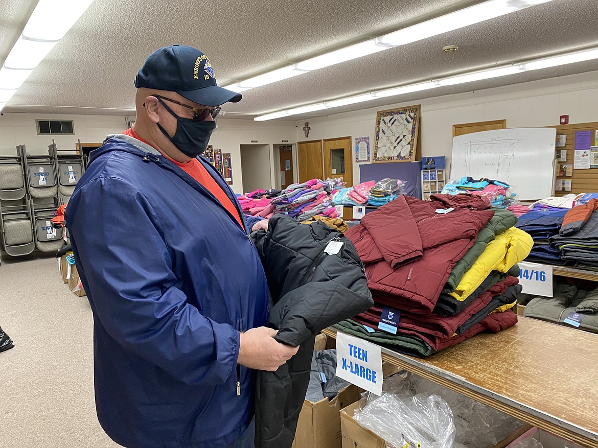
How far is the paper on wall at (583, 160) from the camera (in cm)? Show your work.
Edge pixels: (582, 149), (582, 169)
Actual span ≈ 31.5 cm
Span in the image = 169 - 149 = 20 px
Focal length ≈ 400 px
Distance = focal length · actual span / span in the image = 400 · 31.5 / 20 = 630.0 cm
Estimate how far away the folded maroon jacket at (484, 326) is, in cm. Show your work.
Edge pixels: (432, 347), (517, 315)
Actual span ≈ 36.8 cm
Span in the image = √((517 - 432)² + (347 - 315)²) = 91 px
Distance = focal length · actual span / span in the image = 400 · 36.8 / 91 = 161.8 cm
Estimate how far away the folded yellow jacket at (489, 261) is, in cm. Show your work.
Edge pixels: (449, 294), (530, 236)
Actual span ≈ 39.7 cm
Span in the image = √((530 - 449)² + (294 - 236)²) = 100 px
Distance = focal length · actual span / span in the image = 400 · 39.7 / 100 = 158.8 cm
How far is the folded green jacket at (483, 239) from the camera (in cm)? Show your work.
Edge pixels: (514, 214), (442, 292)
Actual span ≈ 41.9 cm
Span in the image = √((514 - 442)² + (292 - 214)²) = 106 px
Distance = focal length · actual span / span in the image = 400 · 41.9 / 106 = 158.1 cm
